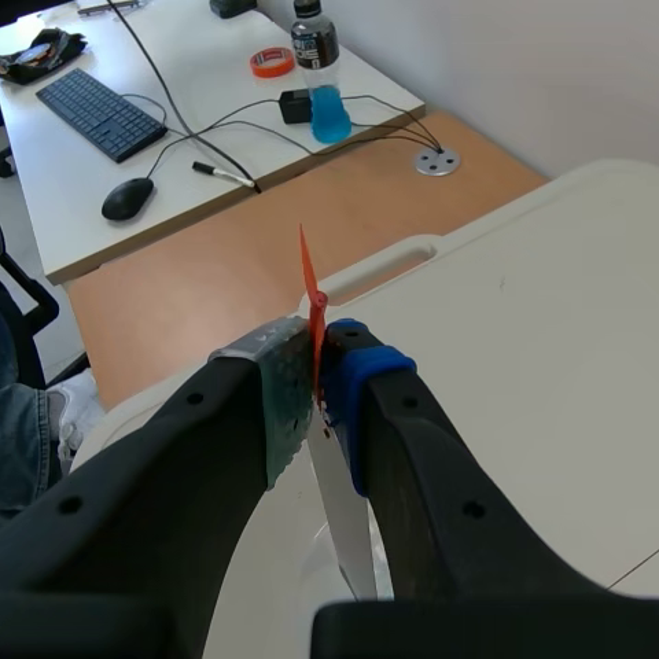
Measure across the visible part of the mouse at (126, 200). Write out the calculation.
Physical size: about 9.8 cm
Opposite edges: (108, 219), (148, 179)
Size in pixels = sqrt((148 - 108)^2 + (219 - 179)^2) = 57 px
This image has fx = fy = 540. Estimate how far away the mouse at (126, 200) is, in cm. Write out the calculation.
Depth = focal length * physical size / size in pixels = 540 * 9.8 / 57 = 92.8 cm
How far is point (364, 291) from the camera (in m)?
0.448
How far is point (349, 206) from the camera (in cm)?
84.8
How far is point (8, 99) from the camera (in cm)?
121.7
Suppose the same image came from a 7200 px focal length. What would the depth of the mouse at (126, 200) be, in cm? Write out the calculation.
Depth = focal length * physical size / size in pixels = 7200 * 9.8 / 57 = 1237.9 cm
